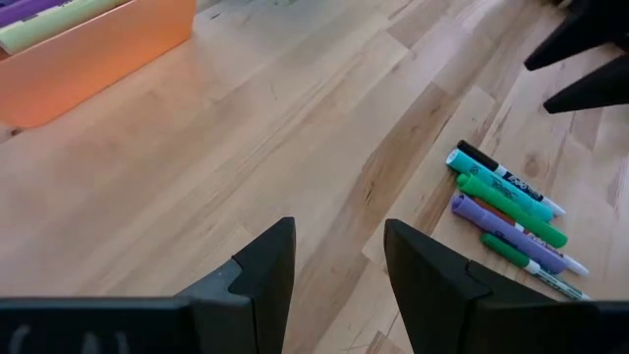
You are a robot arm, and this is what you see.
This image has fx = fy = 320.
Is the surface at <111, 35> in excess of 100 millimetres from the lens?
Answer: yes
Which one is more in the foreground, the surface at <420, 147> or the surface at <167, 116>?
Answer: surface at <167, 116>
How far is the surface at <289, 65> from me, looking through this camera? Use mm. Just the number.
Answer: 324
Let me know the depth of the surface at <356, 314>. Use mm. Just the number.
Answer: 240
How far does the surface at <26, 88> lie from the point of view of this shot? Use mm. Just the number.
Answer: 200
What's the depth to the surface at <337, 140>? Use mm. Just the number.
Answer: 302
